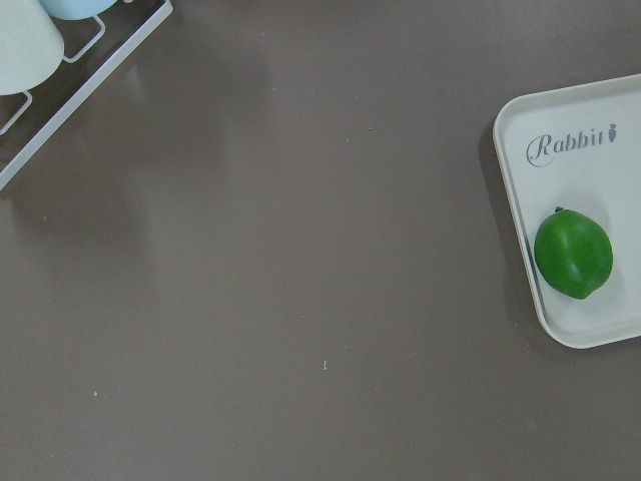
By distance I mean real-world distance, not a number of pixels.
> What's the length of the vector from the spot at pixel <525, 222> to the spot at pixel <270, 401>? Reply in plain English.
The distance is about 26.7 centimetres.
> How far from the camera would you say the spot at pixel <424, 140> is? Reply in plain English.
41.2 centimetres or so.
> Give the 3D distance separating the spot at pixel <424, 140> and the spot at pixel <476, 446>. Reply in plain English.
26.4 centimetres or so.
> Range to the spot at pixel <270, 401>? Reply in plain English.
38.5 centimetres.
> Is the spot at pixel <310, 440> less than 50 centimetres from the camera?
Yes
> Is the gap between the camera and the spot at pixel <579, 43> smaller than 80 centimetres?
Yes
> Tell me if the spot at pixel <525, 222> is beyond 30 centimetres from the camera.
Yes
